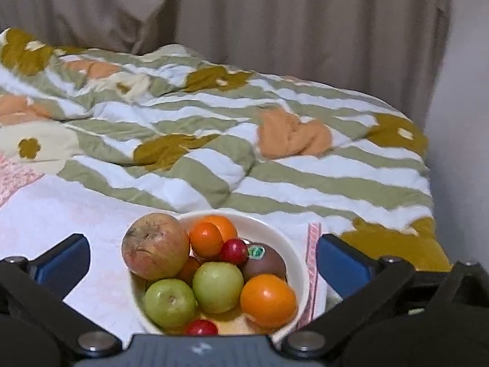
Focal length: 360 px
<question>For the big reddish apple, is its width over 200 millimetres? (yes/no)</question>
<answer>no</answer>
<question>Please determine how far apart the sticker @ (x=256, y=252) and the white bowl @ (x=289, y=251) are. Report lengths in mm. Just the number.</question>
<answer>52</answer>
